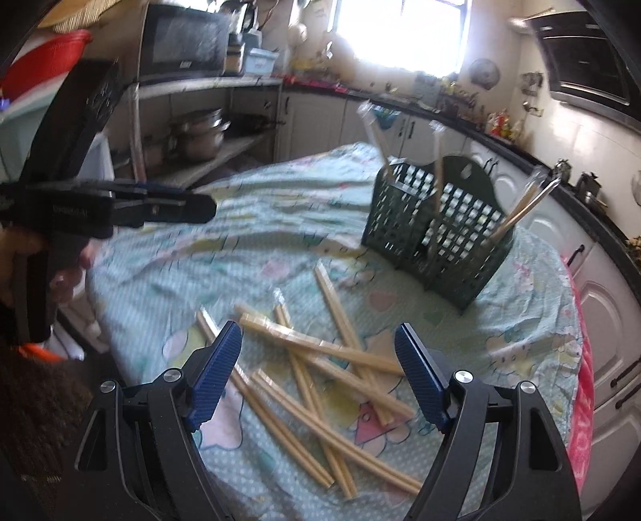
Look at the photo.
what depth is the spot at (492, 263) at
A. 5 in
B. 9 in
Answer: B.
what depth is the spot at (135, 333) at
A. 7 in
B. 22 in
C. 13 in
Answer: A.
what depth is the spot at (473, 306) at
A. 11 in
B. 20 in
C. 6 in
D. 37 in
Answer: A.
